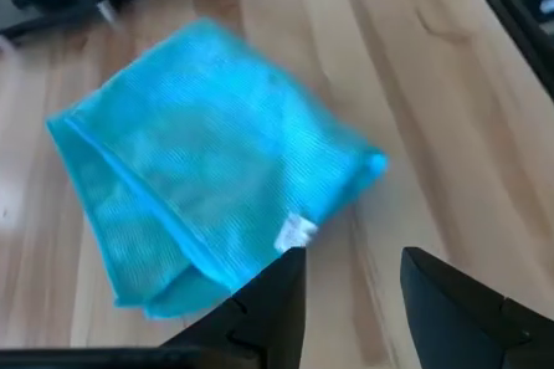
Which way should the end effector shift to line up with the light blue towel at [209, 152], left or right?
left
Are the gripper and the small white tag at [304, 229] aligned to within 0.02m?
No.
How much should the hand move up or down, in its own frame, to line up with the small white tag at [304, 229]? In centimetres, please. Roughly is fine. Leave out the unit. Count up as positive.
-3
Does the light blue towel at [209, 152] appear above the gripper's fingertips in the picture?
Yes.
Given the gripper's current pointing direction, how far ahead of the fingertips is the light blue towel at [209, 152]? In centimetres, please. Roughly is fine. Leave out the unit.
13
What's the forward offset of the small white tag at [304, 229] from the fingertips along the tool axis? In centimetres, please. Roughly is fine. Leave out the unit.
9
